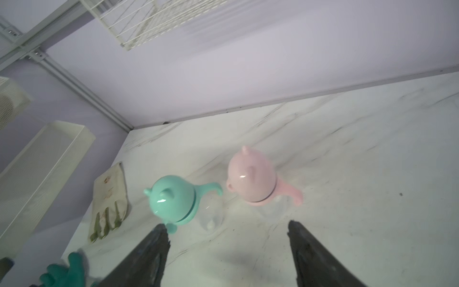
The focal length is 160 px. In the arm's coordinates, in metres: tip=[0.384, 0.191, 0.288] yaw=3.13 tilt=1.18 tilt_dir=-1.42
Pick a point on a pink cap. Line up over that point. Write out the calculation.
Pink cap: at (254, 180)
Where the gripper would land: (284, 266)
Offset right in the image ≈ -0.001 m
Offset up in the image ≈ 0.072 m
Image right, in the arm's axes = (cos(yaw), sin(yaw)) = (cos(3.13), sin(3.13)) = (-1.000, 0.012)
Image up, in the arm's axes = (-sin(yaw), cos(yaw)) = (-0.012, -1.000)
Move = offset right * image right + offset up * image up = -0.001 * (-1.000, 0.012) + 0.072 * (-0.012, -1.000) = (0.000, -0.072) m
Target = tip + move = (0.384, 0.191) + (0.000, -0.072) = (0.384, 0.119) m
Length of the move = sqrt(0.000^2 + (-0.072)^2) = 0.072 m
Already lined up (within 0.02 m)? 0.072 >= 0.02, so no
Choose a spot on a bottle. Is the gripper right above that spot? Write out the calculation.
Bottle: at (182, 201)
Where the gripper would land: (284, 266)
Offset right in the image ≈ -0.122 m
Offset up in the image ≈ 0.070 m
Image right, in the arm's axes = (cos(yaw), sin(yaw)) = (cos(3.13), sin(3.13)) = (-1.000, 0.012)
Image up, in the arm's axes = (-sin(yaw), cos(yaw)) = (-0.012, -1.000)
Move = offset right * image right + offset up * image up = -0.122 * (-1.000, 0.012) + 0.070 * (-0.012, -1.000) = (0.121, -0.071) m
Target = tip + move = (0.384, 0.191) + (0.121, -0.071) = (0.505, 0.120) m
Length of the move = sqrt(0.121^2 + (-0.071)^2) = 0.140 m
Lined up (within 0.02 m)? 0.140 >= 0.02, so no
